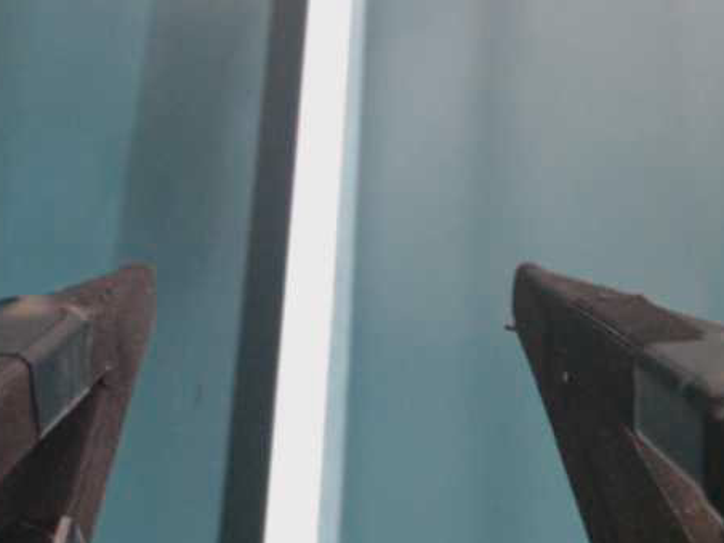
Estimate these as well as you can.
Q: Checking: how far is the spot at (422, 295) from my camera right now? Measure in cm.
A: Approximately 40.3 cm.
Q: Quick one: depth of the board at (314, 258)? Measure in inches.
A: 15.8 in or so.
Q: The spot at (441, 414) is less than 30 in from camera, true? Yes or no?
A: Yes.
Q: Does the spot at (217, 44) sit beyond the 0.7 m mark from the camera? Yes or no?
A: No.
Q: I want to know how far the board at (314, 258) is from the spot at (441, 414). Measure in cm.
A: roughly 7.7 cm
